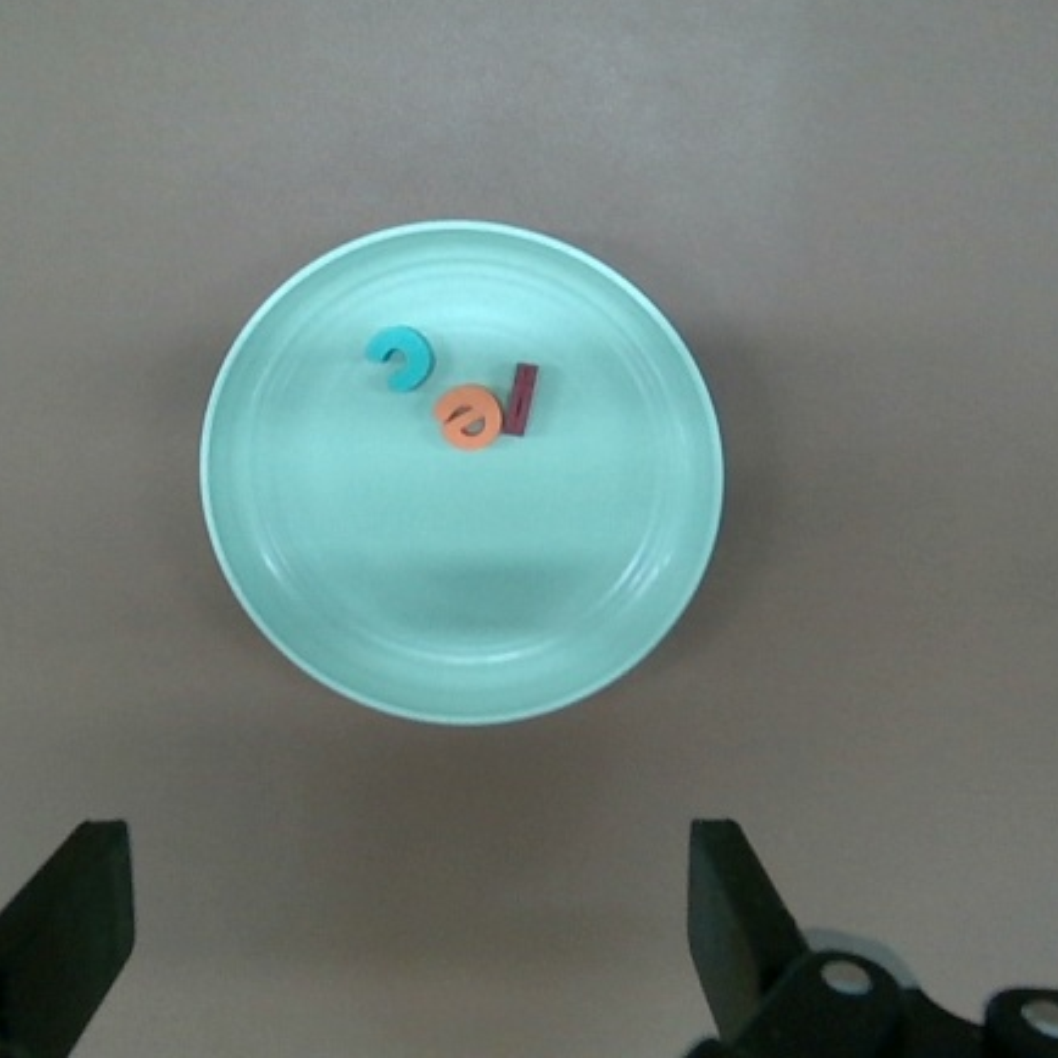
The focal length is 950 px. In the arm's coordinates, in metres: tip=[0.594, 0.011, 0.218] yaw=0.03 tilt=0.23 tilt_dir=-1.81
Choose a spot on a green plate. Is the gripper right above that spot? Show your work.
Green plate: at (469, 593)
Spot straight below the gripper: (480, 473)
Gap right in the image ≈ -0.005 m
Gap up in the image ≈ -0.050 m
Image right, in the arm's axes = (cos(yaw), sin(yaw)) = (cos(0.03), sin(0.03)) = (1.000, 0.030)
Image up, in the arm's axes = (-sin(yaw), cos(yaw)) = (-0.030, 1.000)
Move = gap right · image right + gap up · image up = -0.005 · (1.000, 0.030) + (-0.050) · (-0.030, 1.000) = (-0.004, -0.050) m
Goal = tip + move = (0.594, 0.011) + (-0.004, -0.050) = (0.590, -0.039) m
Length of the move = √((-0.004)² + (-0.050)²) = 0.050 m
Lined up (within 0.02 m)? 0.050 ≥ 0.02, so no
